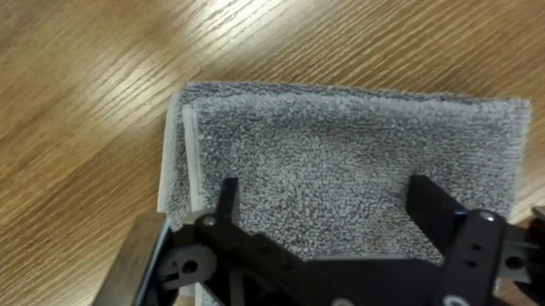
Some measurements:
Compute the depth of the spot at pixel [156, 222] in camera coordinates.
About 4.3 in
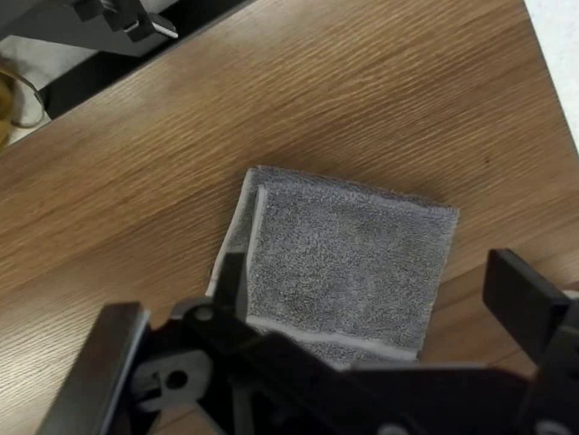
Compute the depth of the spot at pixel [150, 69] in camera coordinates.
About 14.1 in
